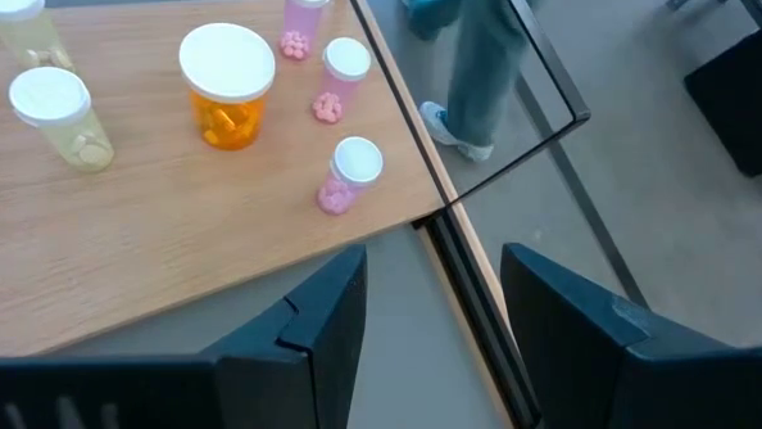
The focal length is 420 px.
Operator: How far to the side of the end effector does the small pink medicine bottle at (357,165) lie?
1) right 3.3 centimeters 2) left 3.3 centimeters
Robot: 2
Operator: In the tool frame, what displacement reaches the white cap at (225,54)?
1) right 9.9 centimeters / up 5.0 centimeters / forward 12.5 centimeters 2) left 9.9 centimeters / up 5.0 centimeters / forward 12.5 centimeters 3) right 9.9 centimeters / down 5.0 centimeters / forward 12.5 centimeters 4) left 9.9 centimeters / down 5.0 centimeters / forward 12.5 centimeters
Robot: 2
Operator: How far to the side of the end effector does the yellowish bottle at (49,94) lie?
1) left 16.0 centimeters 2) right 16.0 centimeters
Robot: 1
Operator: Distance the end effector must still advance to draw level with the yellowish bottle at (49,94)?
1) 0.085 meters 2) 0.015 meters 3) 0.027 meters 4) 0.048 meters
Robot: 1
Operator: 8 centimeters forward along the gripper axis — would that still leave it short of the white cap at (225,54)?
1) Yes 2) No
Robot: 1
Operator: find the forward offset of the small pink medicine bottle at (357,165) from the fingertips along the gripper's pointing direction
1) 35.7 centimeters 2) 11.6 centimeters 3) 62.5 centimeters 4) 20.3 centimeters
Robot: 2
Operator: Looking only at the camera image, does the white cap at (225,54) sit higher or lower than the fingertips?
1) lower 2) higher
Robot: 2
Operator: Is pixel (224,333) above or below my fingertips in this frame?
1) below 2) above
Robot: 1
